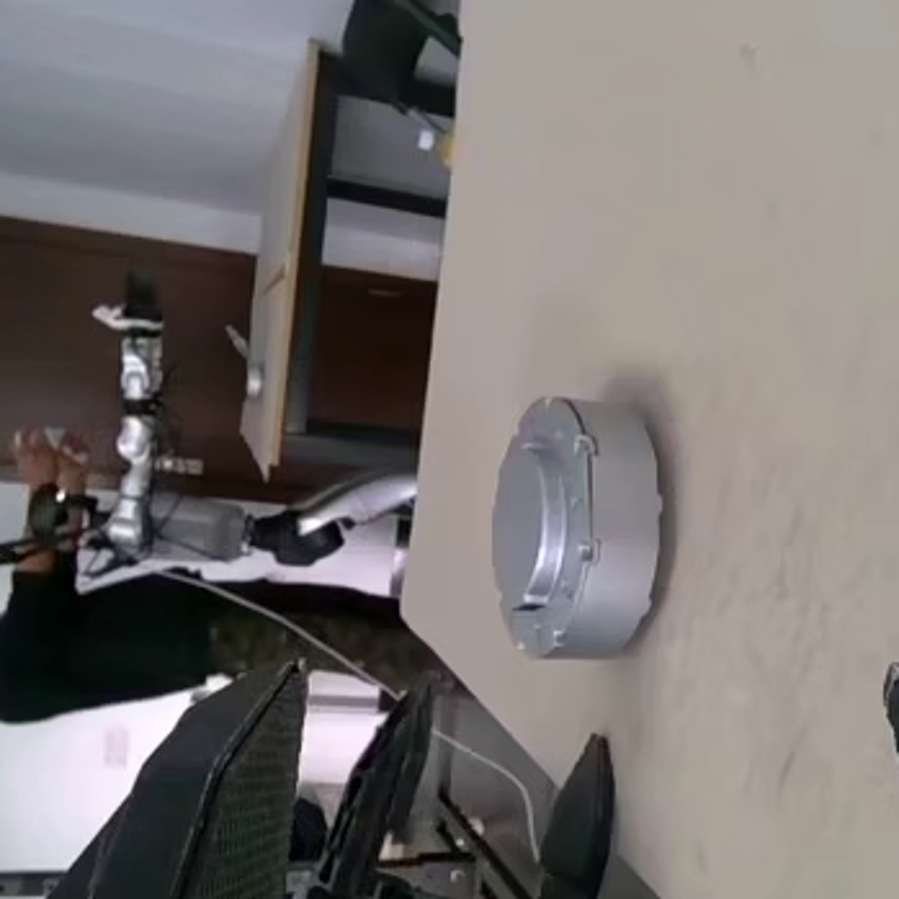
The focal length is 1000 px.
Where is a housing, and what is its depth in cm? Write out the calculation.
Location: (575, 526)
Endpoints: (580, 400), (580, 658)
Size in pixels = 658 − 400 = 258 px
Real size ≈ 8.9 cm
Distance = focal length × real size / size in pixels = 1000 × 8.9 / 258 = 34.5 cm
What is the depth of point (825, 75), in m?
0.260
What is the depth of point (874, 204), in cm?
23.9
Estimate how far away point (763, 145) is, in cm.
28.6
